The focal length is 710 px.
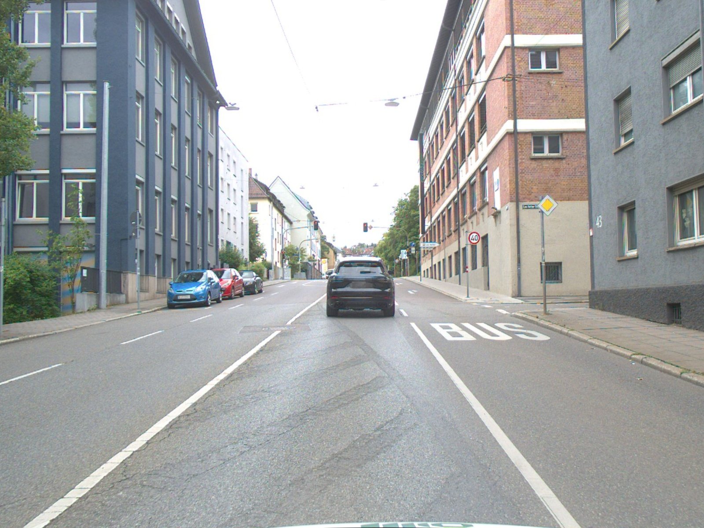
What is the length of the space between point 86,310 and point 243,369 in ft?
60.9

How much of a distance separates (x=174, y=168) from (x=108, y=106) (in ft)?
37.4

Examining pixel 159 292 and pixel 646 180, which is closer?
pixel 646 180

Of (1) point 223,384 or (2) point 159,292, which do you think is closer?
(1) point 223,384

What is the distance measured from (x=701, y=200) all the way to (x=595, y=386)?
280 inches

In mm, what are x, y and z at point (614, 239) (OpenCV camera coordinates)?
(6890, -622, 18357)

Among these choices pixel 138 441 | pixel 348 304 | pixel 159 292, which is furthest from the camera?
pixel 159 292

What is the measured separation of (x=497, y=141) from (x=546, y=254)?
6.06 m

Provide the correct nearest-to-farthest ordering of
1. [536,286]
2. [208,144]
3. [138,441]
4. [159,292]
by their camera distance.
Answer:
[138,441]
[536,286]
[159,292]
[208,144]

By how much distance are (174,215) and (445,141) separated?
24.3m

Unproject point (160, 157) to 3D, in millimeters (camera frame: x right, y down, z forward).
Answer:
(-9840, -5209, 36912)

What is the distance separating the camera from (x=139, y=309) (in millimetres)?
27625

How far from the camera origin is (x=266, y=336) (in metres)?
15.0

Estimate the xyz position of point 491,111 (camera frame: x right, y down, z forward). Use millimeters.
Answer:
(7081, -7382, 35754)

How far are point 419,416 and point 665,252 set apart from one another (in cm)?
1019

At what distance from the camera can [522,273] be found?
31248 millimetres

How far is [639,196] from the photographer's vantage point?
1667cm

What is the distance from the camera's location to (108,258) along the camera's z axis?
3139cm

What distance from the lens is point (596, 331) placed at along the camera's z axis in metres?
14.1

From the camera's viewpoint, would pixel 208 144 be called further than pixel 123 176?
Yes

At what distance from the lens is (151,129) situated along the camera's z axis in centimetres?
3494

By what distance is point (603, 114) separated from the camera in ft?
62.4

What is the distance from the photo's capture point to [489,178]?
3636cm
